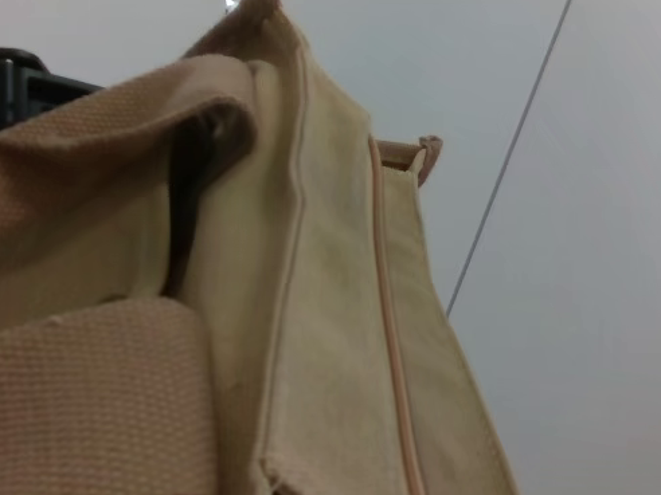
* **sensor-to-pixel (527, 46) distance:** 67cm
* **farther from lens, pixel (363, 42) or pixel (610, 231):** Pixel (363, 42)
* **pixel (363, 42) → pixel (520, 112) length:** 18cm
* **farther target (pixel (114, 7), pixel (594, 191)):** Pixel (114, 7)
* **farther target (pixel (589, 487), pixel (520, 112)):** Pixel (520, 112)
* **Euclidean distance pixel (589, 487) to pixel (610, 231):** 18cm
